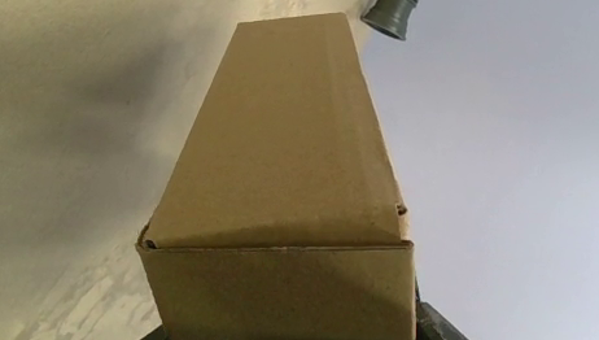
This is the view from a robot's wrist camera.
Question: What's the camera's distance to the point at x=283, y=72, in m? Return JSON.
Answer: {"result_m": 0.167}

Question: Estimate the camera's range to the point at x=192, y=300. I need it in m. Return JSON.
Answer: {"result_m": 0.104}

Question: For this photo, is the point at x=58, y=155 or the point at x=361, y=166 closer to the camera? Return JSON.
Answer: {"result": "point at x=361, y=166"}

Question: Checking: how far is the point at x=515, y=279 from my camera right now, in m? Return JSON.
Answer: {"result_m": 0.723}

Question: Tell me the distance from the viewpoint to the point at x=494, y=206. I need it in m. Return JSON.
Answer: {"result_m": 0.741}

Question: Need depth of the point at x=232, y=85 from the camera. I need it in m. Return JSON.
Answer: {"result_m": 0.161}

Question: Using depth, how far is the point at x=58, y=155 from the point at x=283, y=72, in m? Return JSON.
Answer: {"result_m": 0.112}

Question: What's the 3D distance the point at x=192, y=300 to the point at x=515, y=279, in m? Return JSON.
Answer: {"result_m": 0.704}

